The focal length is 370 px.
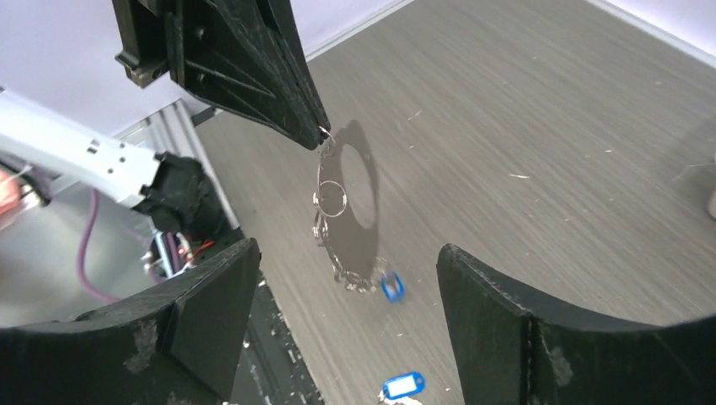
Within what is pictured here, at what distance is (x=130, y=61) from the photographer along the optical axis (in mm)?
178

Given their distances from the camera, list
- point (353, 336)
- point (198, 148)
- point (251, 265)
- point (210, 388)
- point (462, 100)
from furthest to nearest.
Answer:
point (198, 148), point (462, 100), point (353, 336), point (251, 265), point (210, 388)

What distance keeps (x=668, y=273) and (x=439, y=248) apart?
10.11 inches

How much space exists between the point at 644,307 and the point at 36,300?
84.1 cm

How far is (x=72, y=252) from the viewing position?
59.6 cm

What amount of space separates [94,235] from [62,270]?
7.0 centimetres

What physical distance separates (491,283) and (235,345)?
0.086 m

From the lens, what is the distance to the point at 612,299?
41.6 cm

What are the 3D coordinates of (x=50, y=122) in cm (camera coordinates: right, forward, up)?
(-31.8, 37.3, 8.3)

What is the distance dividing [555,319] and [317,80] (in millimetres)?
666

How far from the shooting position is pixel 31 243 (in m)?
0.622

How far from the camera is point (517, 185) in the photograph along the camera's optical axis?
50.4cm

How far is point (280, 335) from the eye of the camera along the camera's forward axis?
0.468 metres

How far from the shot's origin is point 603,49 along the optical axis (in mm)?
585

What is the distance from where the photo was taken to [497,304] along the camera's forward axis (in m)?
0.090

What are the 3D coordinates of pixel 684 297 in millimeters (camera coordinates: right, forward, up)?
(360, 404, -105)

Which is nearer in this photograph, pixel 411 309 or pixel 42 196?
pixel 411 309

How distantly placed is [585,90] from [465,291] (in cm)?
57.5

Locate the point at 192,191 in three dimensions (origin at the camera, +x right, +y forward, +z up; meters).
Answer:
(-0.211, 0.463, 0.015)

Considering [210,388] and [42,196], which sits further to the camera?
[42,196]

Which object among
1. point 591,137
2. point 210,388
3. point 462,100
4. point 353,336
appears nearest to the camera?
point 210,388

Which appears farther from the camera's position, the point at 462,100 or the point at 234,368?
the point at 462,100

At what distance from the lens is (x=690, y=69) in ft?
1.766
